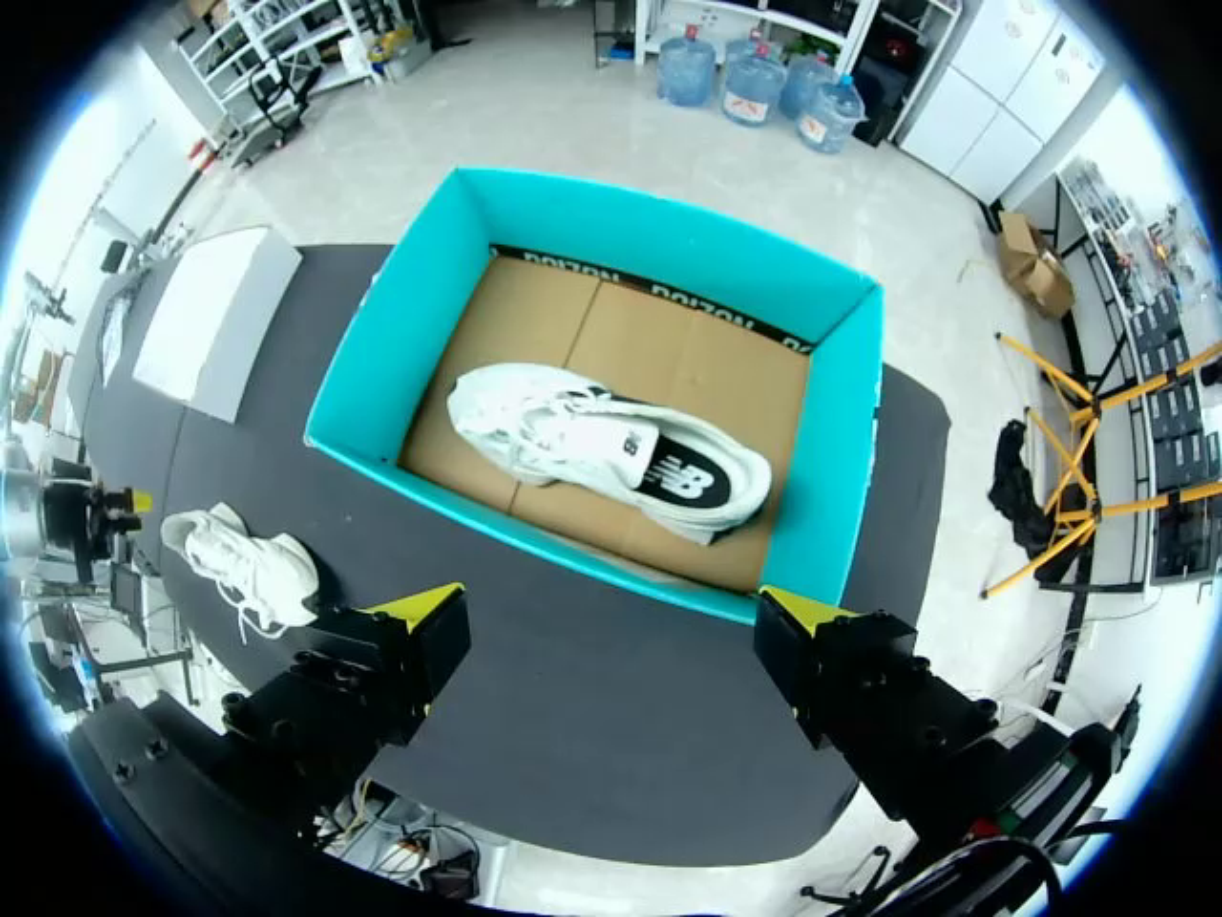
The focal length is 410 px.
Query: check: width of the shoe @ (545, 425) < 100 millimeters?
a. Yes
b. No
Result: a.
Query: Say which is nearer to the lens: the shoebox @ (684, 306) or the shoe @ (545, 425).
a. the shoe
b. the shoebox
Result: a.
